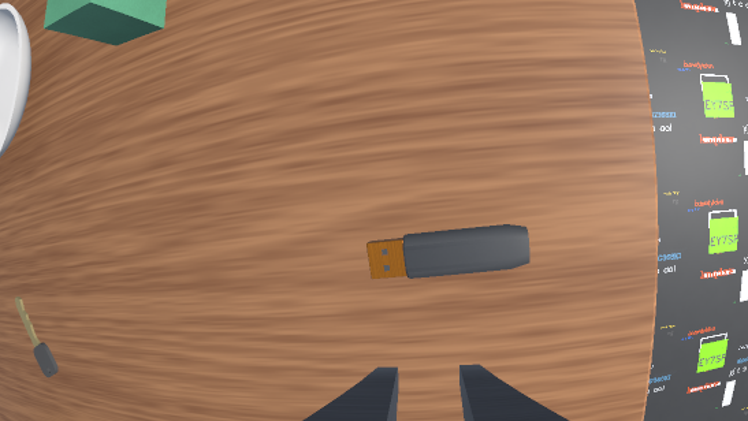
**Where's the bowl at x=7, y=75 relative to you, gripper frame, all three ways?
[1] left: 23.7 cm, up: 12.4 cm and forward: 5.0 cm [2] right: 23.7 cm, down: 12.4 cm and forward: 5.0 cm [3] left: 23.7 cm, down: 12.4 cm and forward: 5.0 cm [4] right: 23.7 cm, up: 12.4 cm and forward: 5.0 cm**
[1] left: 23.7 cm, up: 12.4 cm and forward: 5.0 cm

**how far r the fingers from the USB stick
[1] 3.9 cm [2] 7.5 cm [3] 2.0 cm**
[1] 3.9 cm

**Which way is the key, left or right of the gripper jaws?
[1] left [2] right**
[1] left

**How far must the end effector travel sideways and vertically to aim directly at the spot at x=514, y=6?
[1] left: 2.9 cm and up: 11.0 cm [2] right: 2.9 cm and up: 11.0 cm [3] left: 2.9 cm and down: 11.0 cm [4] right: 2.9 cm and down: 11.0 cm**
[2] right: 2.9 cm and up: 11.0 cm

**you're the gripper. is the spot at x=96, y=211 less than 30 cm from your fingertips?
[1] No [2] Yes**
[2] Yes

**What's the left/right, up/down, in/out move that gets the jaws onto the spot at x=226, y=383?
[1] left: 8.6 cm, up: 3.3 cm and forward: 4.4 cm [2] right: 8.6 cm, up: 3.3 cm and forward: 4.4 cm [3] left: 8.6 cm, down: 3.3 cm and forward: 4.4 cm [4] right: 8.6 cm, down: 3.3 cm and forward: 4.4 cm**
[3] left: 8.6 cm, down: 3.3 cm and forward: 4.4 cm

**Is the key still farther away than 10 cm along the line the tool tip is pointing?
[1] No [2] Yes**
[1] No

